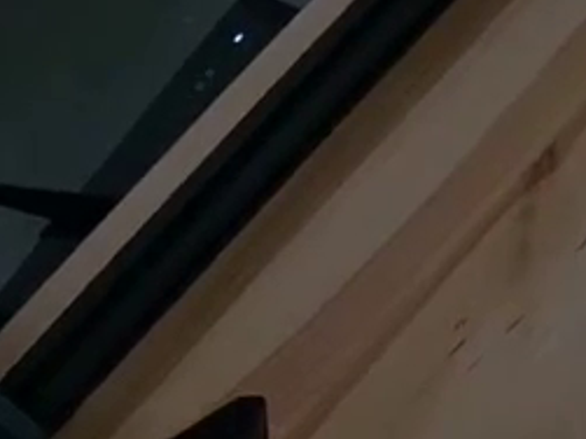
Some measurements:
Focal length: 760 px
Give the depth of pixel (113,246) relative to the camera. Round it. about 0.27 meters
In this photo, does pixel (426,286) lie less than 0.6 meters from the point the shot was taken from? yes
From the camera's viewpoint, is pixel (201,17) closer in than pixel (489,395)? no
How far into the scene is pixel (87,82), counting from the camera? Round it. about 1.25 meters
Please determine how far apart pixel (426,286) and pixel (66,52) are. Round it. about 1.12 meters
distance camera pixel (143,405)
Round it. about 0.27 meters
